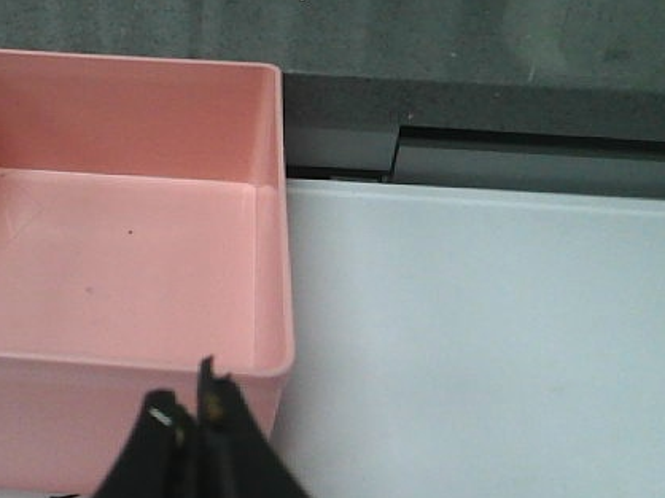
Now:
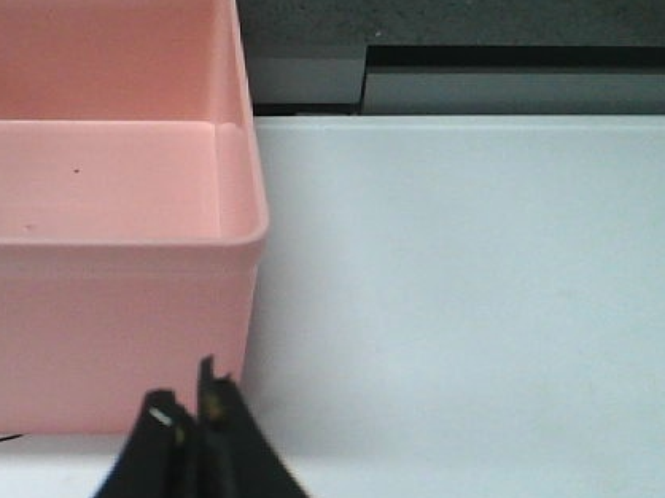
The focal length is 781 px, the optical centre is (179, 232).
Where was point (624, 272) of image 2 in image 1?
[610, 371]
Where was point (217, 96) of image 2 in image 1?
[258, 165]
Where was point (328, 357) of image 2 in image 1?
[339, 438]
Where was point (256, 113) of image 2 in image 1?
[294, 173]
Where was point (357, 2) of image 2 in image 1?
[393, 87]
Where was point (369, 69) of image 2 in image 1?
[401, 141]
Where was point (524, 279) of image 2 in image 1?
[519, 371]
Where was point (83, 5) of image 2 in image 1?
[143, 80]
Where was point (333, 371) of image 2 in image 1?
[342, 452]
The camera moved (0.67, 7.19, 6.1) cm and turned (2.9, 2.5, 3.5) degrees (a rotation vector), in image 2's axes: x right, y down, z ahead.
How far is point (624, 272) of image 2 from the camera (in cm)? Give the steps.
Match in image 1: (610, 371)
Lens distortion: small
Without the rotation = (610, 371) rotated by (-2.9, -2.5, -3.5) degrees = (579, 383)
Disparity in y = 383 - 272 = 111 px
Pixels from centre = 383 - 232 = 151 px
Depth = (focal length * move down - pixels from centre * move ahead) / disparity = (781 * 7.19 - 151 * 6.1) / 111 = (5615.39 - 921.1) / 111 = 4694.29 / 111 = 42.3 cm
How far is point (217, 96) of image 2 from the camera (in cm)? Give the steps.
Match in image 1: (258, 165)
Lens distortion: small
Without the rotation = (258, 165) rotated by (-2.9, -2.5, -3.5) degrees = (221, 201)
Disparity in y = 201 - 96 = 105 px
Pixels from centre = 201 - 232 = -31 px
Depth = (focal length * move down - pixels from centre * move ahead) / disparity = (781 * 7.19 - (-31) * 6.1) / 105 = (5615.39 - (-189.1)) / 105 = 5804.49 / 105 = 55.3 cm
